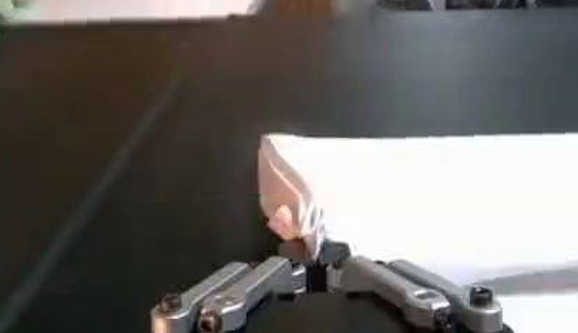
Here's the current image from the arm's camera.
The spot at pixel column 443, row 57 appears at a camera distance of 460 mm.
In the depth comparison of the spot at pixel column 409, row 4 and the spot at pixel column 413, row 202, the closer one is the spot at pixel column 413, row 202.
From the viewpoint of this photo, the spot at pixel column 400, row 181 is 288 mm away.
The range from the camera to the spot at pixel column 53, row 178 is 316 mm.
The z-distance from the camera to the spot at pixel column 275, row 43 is 521 mm.
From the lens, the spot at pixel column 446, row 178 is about 286 mm away.
